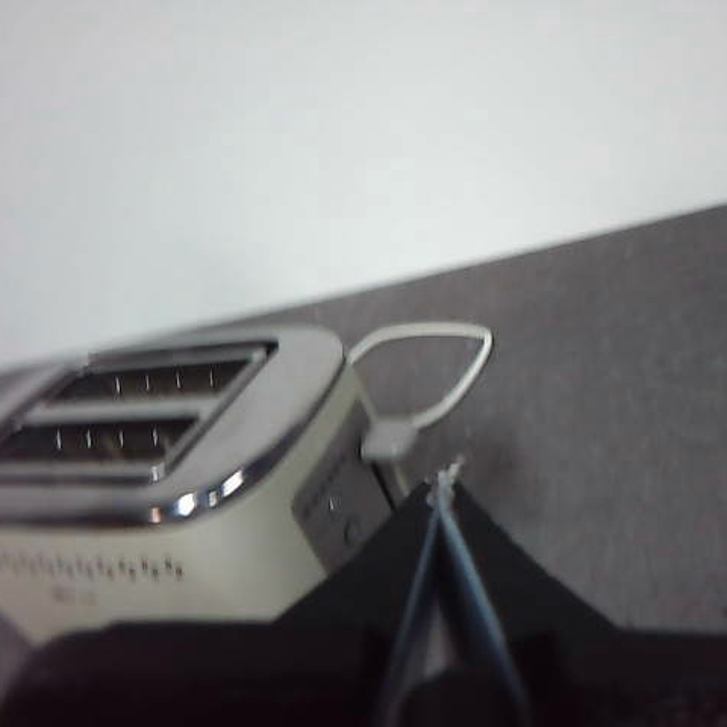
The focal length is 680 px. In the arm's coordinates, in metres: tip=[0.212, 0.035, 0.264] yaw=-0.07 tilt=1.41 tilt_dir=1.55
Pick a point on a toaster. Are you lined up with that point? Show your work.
Toaster: at (152, 485)
Going straight down, the gripper lands: below the image
Error right in the image ≈ -0.155 m
Error up in the image ≈ 0.129 m
Image right, in the arm's axes = (cos(yaw), sin(yaw)) = (cos(-0.07), sin(-0.07)) = (0.998, -0.070)
Image up, in the arm's axes = (-sin(yaw), cos(yaw)) = (0.070, 0.998)
Move = error right × image right + error up × image up = -0.155 × (0.998, -0.070) + 0.129 × (0.070, 0.998) = (-0.146, 0.140) m
Goal = tip + move = (0.212, 0.035) + (-0.146, 0.140) = (0.066, 0.175) m
Distance to move = √((-0.146)² + 0.140²) = 0.202 m
Lined up (within 0.02 m)? 0.202 ≥ 0.02, so no
